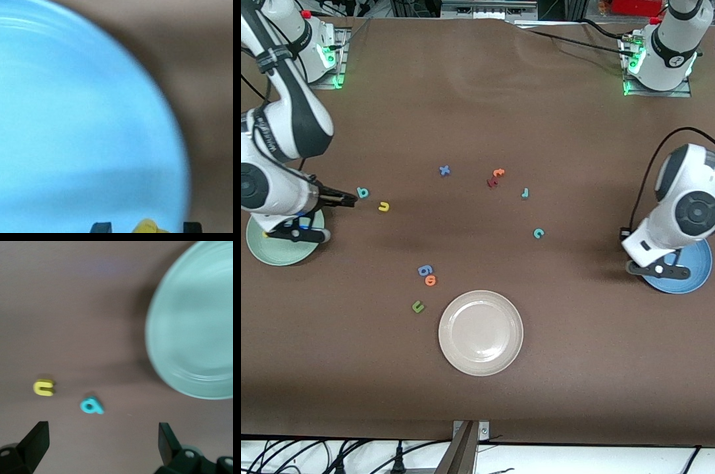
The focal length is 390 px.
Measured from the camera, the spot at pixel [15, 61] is 8.4 in away.
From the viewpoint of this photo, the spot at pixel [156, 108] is 7.4 in away.
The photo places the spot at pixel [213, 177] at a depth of 8.5 in.
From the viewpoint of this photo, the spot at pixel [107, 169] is 8.7 in away.
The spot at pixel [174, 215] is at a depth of 8.1 in.
